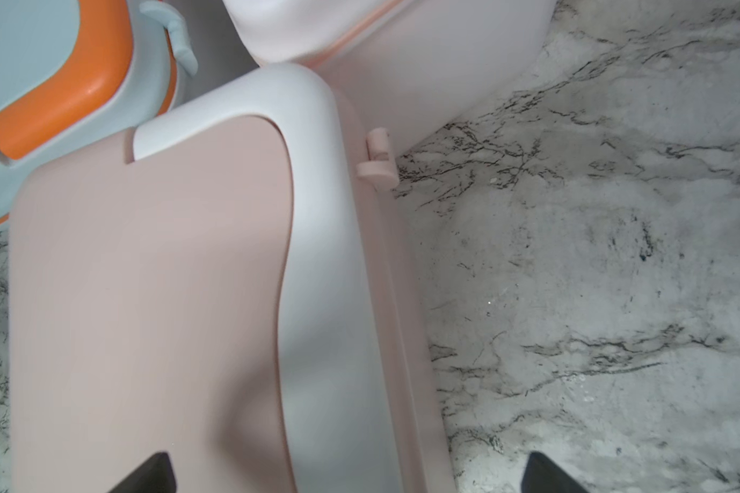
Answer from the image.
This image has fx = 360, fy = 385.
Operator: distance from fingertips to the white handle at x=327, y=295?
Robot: The white handle at x=327, y=295 is 46 mm away.
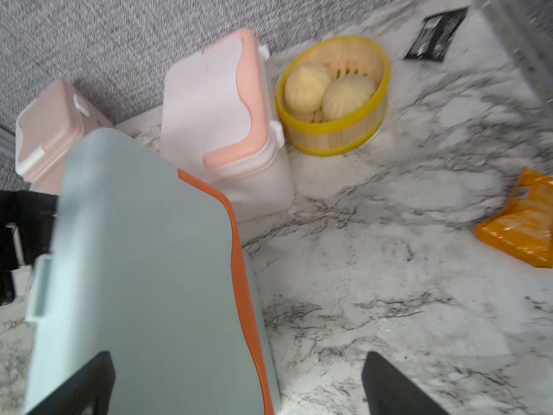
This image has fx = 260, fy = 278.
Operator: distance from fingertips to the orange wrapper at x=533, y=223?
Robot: The orange wrapper at x=533, y=223 is 363 mm away.
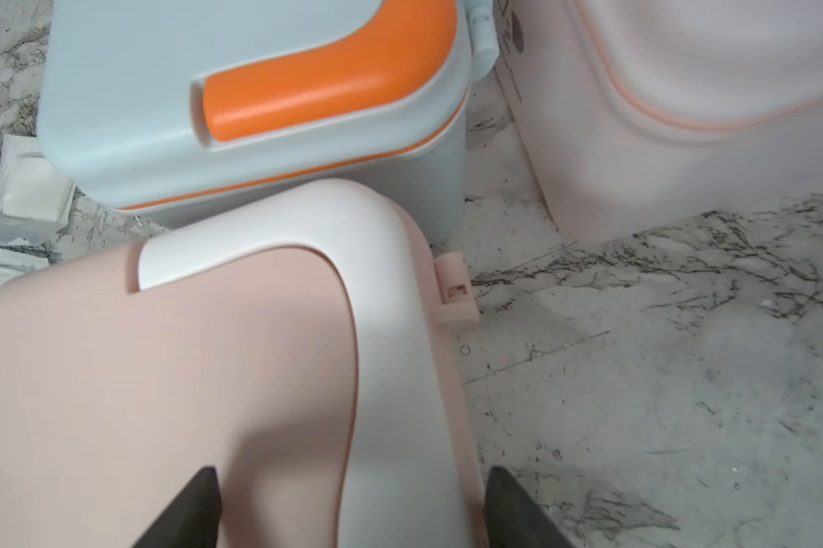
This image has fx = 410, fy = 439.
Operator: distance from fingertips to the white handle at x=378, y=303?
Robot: The white handle at x=378, y=303 is 43 mm away.
